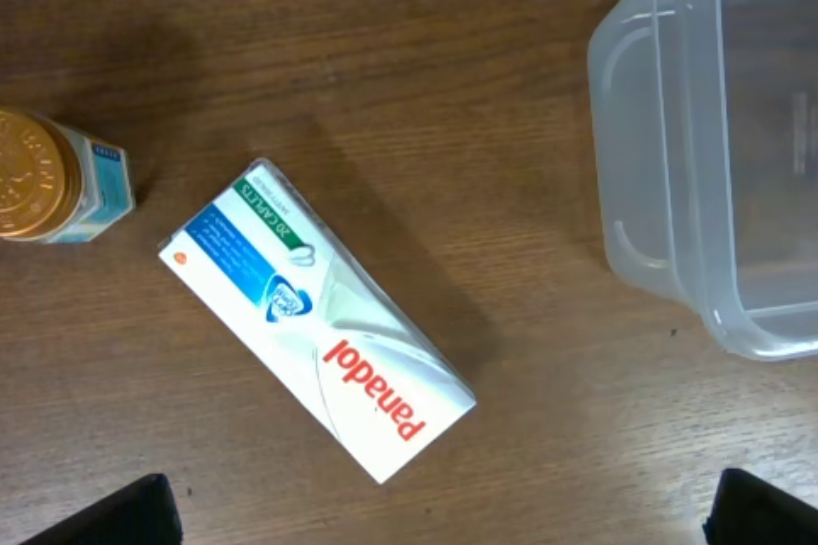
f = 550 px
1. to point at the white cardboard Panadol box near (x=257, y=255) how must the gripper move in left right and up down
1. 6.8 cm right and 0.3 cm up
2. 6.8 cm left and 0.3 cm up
2
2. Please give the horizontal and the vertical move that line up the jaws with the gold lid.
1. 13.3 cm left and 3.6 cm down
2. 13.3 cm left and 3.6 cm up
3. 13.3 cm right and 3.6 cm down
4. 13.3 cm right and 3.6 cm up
2
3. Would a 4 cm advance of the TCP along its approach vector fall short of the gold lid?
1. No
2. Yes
2
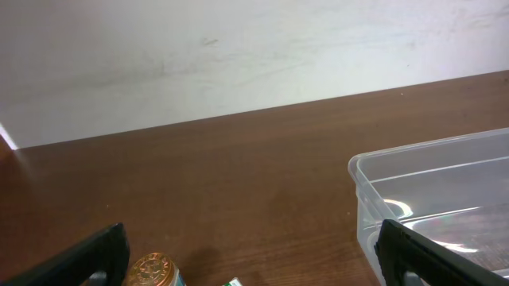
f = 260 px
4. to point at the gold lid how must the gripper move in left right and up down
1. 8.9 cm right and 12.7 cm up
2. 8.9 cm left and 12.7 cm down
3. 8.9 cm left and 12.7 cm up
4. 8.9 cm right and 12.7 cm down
2
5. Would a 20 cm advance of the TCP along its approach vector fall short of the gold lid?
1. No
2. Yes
1
